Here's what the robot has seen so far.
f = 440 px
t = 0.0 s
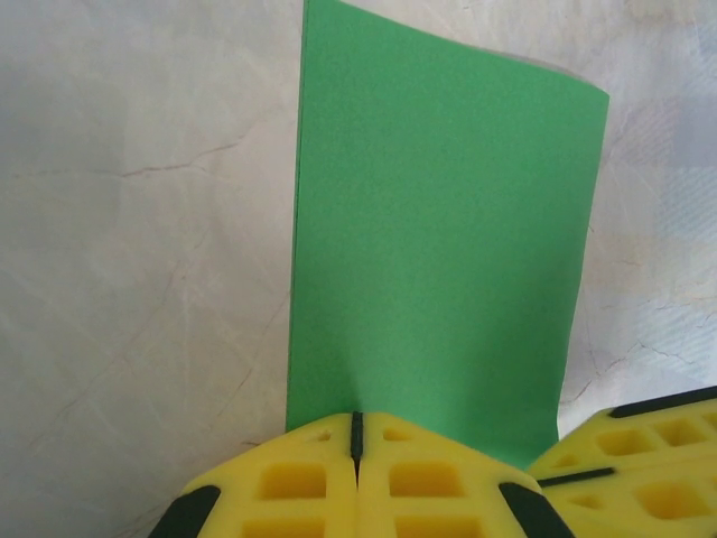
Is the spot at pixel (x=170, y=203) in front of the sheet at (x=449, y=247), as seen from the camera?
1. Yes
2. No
1

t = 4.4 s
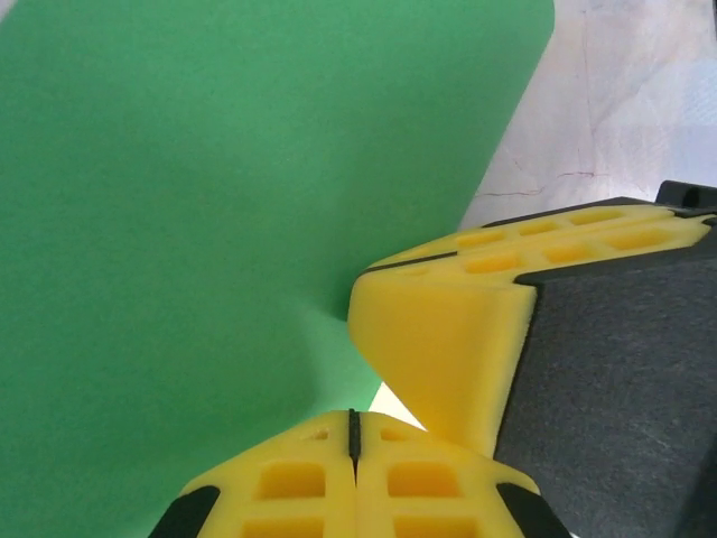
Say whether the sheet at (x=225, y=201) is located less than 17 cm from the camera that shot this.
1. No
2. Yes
2

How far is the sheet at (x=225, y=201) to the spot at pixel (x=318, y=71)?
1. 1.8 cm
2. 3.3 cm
2

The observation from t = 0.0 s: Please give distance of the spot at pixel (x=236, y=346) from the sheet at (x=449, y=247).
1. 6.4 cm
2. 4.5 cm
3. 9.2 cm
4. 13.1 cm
2

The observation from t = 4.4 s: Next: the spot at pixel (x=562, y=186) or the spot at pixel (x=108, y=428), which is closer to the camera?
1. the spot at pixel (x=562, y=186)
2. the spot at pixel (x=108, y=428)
2

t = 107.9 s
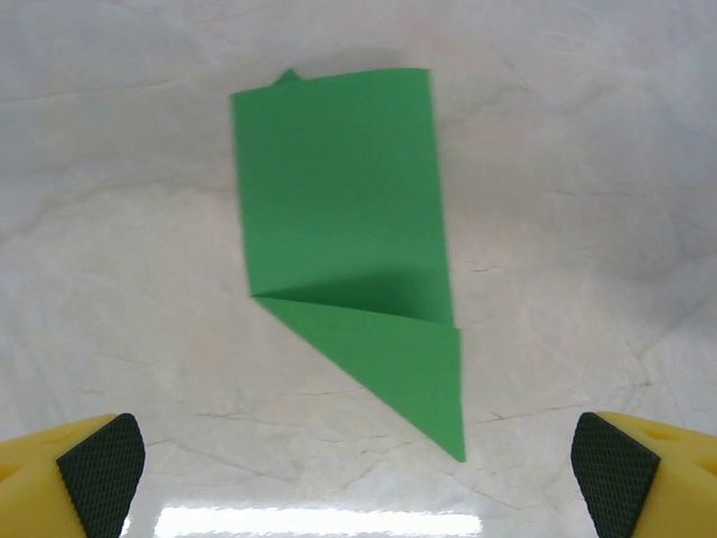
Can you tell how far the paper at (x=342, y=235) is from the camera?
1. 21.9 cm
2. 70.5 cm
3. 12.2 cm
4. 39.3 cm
1

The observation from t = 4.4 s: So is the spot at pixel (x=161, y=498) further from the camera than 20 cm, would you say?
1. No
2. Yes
1

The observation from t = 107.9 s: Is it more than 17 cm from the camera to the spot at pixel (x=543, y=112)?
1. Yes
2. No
1

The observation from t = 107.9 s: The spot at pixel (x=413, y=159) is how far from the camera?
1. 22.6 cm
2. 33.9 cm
1

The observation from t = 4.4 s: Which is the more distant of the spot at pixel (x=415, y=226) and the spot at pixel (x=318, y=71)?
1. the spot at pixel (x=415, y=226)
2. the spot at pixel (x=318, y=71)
1

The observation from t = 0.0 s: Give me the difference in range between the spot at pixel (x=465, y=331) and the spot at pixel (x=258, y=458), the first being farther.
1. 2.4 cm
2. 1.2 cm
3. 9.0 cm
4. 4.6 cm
1

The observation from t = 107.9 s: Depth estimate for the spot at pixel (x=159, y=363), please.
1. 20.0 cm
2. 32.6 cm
1

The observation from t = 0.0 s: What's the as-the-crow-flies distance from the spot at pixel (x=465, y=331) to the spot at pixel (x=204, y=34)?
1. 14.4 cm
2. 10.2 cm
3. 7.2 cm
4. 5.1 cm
3

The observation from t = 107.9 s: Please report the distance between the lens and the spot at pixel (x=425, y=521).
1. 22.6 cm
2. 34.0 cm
1

